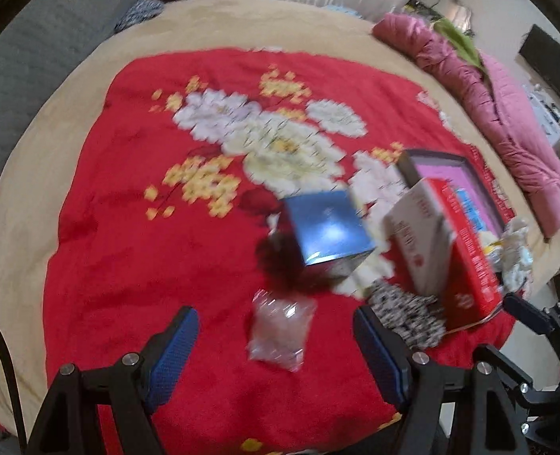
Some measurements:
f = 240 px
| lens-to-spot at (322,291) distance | 259 millimetres |
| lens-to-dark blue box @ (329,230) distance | 223 millimetres |
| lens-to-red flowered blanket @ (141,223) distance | 245 millimetres |
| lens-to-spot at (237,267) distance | 249 millimetres |
